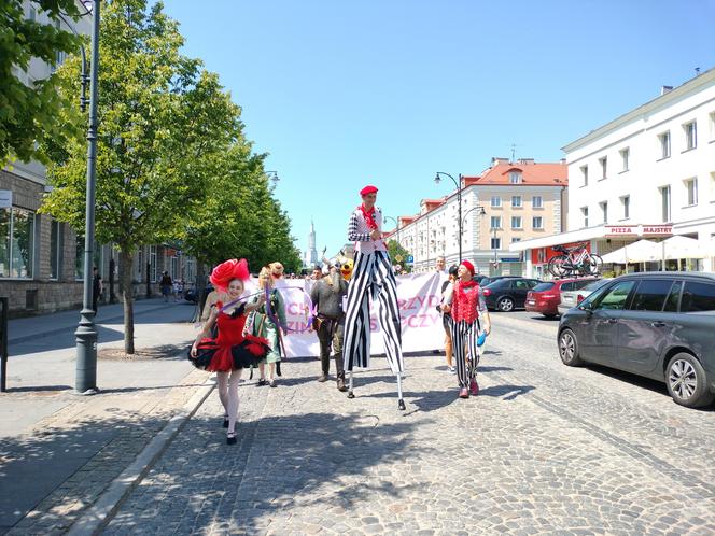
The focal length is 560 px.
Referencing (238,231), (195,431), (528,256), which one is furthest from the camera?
(528,256)

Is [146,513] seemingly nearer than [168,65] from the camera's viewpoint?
Yes

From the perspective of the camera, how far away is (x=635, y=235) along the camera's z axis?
101 feet

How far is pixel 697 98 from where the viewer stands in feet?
95.2

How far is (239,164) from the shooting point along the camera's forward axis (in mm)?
21703

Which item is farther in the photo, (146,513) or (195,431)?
(195,431)

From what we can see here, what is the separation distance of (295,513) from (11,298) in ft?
59.9

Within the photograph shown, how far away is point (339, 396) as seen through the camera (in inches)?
285

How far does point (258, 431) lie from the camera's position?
5605 millimetres

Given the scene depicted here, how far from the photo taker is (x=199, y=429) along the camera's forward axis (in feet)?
18.9

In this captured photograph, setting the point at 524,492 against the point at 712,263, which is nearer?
the point at 524,492

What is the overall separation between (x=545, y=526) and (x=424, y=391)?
4.13 metres

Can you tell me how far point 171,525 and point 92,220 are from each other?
5.59 m

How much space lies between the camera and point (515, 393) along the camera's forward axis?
7.23 m

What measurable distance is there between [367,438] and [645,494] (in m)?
2.34

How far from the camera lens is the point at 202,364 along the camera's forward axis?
513 centimetres

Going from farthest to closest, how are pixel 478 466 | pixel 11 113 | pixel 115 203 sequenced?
1. pixel 115 203
2. pixel 478 466
3. pixel 11 113

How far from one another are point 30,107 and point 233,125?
26.0 feet

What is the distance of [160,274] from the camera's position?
43812 mm

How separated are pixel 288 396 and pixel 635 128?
33978 millimetres

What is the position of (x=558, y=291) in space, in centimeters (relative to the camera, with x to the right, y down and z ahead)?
(724, 84, 2034)

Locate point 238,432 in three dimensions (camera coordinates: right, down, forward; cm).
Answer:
(-118, 163, 559)

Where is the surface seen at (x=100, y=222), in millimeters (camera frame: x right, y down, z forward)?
(-4791, -854, 10523)
